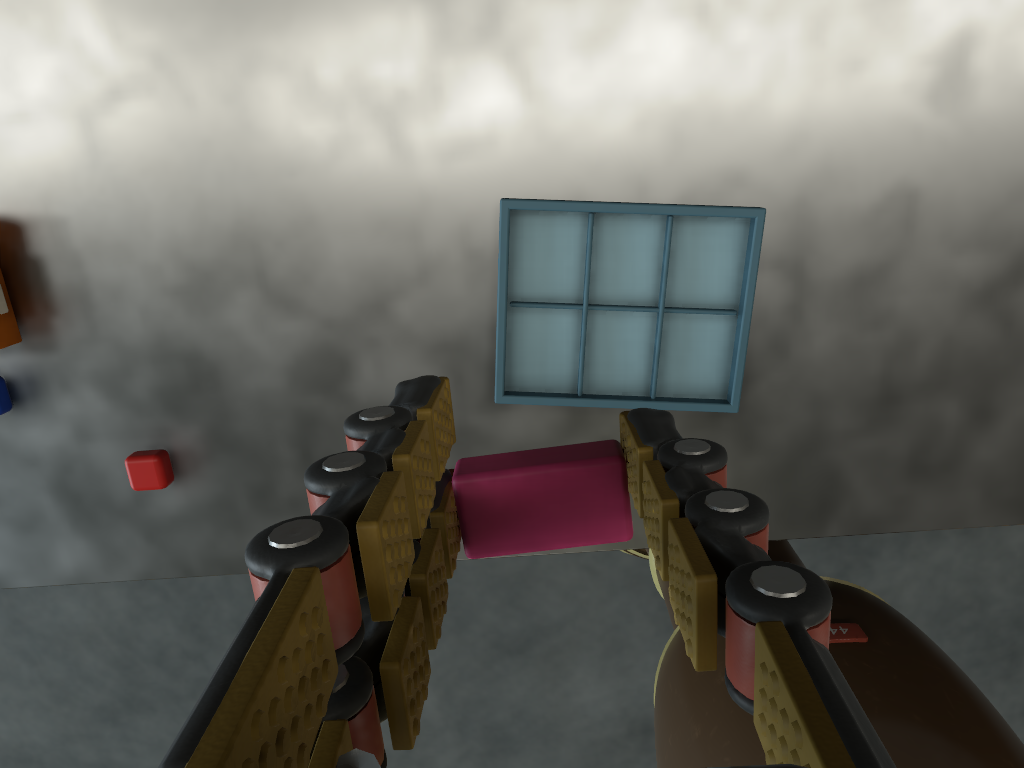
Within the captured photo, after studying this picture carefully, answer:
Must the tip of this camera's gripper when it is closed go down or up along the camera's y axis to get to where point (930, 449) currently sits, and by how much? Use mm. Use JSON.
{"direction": "down", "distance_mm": 35}

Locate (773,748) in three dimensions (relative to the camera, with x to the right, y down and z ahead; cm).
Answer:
(3.5, 4.8, 9.3)

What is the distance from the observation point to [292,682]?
0.084 metres

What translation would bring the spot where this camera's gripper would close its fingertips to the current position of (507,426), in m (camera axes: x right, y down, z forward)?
(-0.011, 0.015, 0.459)

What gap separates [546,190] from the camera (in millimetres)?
565

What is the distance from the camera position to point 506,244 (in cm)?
55.3

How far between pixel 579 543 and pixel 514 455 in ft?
0.092

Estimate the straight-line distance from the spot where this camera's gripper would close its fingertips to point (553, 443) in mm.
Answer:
465

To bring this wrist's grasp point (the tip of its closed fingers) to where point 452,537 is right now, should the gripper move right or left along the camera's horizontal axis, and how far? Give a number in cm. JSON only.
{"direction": "left", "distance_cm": 2.1}

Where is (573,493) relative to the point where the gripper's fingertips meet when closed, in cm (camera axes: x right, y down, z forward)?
(0.9, 0.4, 0.8)

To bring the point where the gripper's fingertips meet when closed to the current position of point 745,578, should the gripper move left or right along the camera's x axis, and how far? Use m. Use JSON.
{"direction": "right", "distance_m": 0.029}

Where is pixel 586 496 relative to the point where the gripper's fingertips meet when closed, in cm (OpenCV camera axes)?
(1.2, 0.5, 0.8)

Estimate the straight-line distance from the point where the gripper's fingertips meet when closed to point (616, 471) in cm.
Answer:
2.0

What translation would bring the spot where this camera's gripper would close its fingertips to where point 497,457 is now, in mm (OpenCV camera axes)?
(-10, -4, 16)

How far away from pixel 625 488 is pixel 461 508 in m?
0.041

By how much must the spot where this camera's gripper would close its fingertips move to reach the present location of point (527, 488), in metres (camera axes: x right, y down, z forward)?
(-0.003, 0.003, 0.008)

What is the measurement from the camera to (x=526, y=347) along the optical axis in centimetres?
59.2

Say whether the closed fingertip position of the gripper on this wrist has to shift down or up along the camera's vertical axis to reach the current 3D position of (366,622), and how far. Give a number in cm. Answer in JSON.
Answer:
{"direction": "down", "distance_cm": 2.0}

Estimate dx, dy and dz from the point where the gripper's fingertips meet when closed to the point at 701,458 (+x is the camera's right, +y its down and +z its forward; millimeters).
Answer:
(34, -8, -19)

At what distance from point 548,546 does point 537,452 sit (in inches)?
0.95
